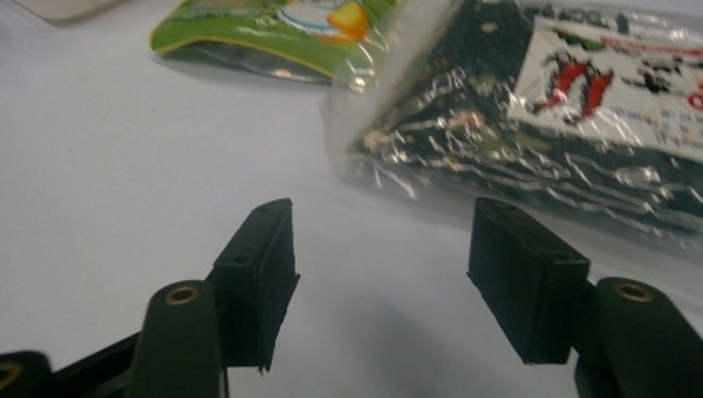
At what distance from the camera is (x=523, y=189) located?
5.56 inches

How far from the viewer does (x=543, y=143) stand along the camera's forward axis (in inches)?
5.52

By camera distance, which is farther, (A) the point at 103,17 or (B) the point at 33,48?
(A) the point at 103,17

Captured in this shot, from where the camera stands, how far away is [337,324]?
13.2cm

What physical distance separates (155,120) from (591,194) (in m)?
0.21

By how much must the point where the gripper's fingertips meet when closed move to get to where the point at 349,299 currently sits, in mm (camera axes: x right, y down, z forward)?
(-9, 30, 25)

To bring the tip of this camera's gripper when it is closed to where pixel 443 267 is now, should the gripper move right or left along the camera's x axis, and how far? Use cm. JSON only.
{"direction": "right", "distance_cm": 2.8}

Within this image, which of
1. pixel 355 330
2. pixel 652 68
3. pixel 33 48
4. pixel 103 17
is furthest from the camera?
pixel 103 17

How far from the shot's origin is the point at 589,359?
63 millimetres

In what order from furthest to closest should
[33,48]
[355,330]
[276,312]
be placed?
[33,48], [355,330], [276,312]

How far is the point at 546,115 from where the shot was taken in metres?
0.14

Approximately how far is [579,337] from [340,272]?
8.9cm

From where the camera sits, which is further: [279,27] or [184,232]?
[279,27]

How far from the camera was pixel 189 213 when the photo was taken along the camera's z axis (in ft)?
0.54

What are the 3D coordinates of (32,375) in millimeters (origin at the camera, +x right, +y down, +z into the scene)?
(-47, 26, 53)

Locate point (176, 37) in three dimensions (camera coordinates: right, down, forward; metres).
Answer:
(-0.107, -0.100, 0.220)

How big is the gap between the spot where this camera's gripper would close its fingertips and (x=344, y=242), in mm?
42

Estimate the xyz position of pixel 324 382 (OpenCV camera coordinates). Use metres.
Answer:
(-0.009, 0.061, 0.121)

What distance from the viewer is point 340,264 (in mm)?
146

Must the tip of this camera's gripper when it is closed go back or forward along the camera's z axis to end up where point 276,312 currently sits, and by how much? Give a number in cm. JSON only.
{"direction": "back", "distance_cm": 3.2}

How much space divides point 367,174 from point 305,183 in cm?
2.9

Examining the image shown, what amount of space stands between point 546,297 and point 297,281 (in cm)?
9.3

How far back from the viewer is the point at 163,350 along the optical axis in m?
0.05

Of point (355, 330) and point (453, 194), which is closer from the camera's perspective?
point (355, 330)

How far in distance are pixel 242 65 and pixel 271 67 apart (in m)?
0.02

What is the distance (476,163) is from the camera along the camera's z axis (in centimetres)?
14.4

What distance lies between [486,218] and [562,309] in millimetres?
27
